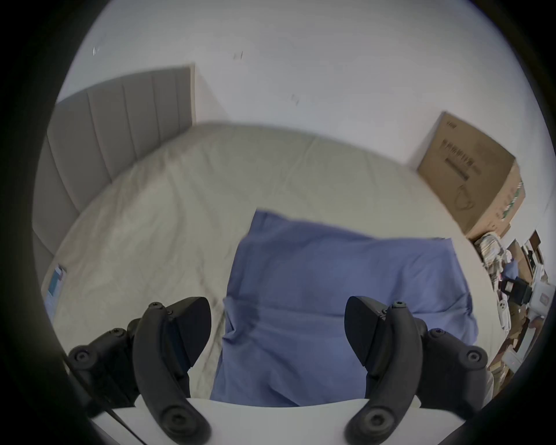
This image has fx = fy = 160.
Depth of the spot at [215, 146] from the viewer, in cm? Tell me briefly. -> Roughly 54.0 cm.
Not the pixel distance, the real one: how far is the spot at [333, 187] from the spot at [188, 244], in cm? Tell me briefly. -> Around 38.9 cm, point to point.
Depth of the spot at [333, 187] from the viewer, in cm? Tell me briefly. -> Approximately 44.3 cm.
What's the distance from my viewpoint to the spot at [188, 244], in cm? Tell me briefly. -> Looks like 26.1 cm.
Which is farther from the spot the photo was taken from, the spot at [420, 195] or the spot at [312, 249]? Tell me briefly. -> The spot at [420, 195] is the farther one.
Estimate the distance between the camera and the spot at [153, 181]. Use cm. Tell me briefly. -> Estimated at 36.4 cm.
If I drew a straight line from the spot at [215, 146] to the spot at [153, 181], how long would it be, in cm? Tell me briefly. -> Approximately 27.1 cm.
